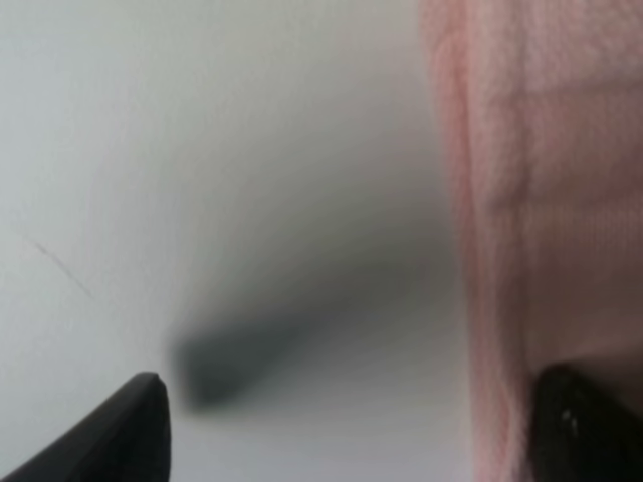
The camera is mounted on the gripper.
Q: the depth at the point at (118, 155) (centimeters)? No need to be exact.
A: 11 cm
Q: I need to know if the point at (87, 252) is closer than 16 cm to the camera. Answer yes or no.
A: yes
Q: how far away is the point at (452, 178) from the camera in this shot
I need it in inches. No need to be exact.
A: 4 in
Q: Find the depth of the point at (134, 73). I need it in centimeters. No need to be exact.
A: 10 cm
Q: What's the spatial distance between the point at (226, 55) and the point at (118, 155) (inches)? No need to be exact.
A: 1 in
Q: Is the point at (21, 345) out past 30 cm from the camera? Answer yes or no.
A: no
